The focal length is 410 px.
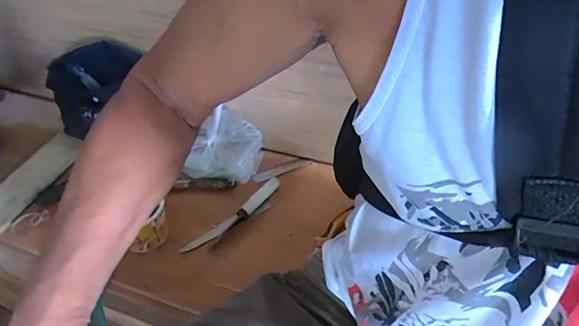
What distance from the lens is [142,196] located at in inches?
12.74

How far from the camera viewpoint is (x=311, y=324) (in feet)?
1.402

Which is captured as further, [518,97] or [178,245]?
[178,245]

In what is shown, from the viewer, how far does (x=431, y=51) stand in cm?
18.4

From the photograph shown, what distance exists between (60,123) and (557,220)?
3.334 ft

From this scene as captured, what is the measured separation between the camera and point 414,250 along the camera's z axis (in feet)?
1.033

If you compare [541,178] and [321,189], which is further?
[321,189]

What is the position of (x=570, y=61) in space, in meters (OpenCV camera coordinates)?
(0.105, -0.038, 0.153)

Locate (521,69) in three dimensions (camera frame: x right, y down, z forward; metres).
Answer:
(0.092, -0.037, 0.161)

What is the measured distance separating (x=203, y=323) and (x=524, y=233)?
35.0cm

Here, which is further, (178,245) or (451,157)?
(178,245)

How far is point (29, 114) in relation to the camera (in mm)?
985

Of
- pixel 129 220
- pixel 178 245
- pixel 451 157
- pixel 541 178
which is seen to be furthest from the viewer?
pixel 178 245

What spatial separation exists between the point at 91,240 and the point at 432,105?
23.8 cm

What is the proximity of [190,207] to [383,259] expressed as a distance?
0.461m

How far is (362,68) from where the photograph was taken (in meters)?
0.219

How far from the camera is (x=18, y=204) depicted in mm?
779

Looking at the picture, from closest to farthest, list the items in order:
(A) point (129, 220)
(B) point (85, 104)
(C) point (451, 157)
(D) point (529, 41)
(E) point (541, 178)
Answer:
(D) point (529, 41)
(E) point (541, 178)
(C) point (451, 157)
(A) point (129, 220)
(B) point (85, 104)

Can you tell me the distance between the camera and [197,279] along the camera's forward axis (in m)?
0.650

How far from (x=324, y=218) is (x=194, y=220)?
23.1 centimetres

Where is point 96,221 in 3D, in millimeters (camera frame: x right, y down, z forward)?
(-137, 42, 291)

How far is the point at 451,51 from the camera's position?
177 mm

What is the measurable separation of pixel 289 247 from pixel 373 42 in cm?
51.0
